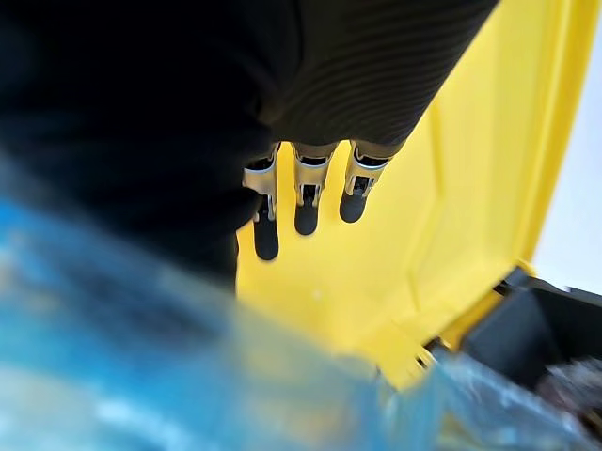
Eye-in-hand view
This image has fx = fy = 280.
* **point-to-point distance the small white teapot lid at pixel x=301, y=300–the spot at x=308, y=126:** No small white teapot lid in view.
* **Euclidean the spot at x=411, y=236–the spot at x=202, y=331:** 17.2cm.
